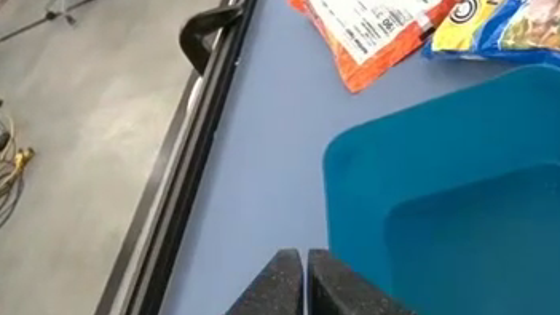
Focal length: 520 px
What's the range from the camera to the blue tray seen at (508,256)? 27.6cm.
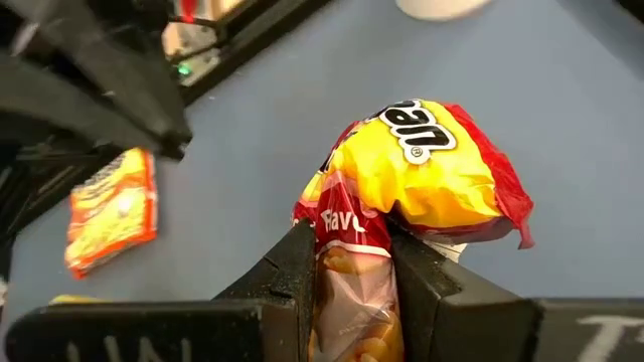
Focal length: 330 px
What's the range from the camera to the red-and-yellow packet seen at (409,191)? 8.0cm.
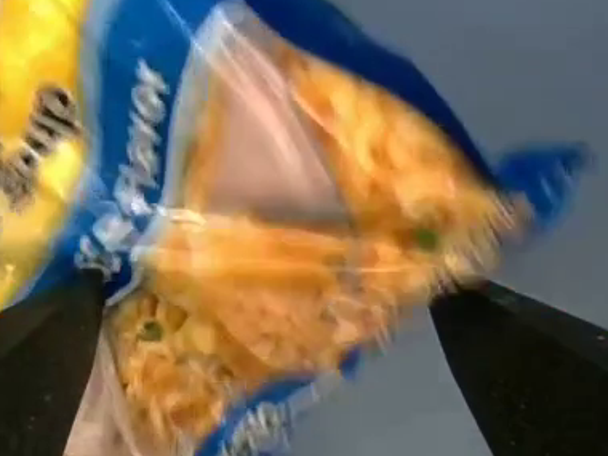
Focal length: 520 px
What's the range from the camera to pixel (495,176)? 11.5cm.
